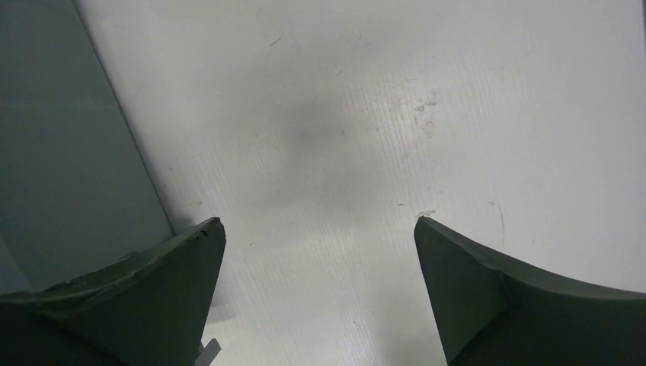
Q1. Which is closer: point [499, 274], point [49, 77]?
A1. point [499, 274]

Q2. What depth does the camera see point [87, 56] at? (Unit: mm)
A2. ~250mm

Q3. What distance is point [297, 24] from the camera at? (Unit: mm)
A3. ~265mm

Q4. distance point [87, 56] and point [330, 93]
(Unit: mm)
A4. ~191mm

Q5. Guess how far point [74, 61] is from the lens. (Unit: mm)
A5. ~235mm

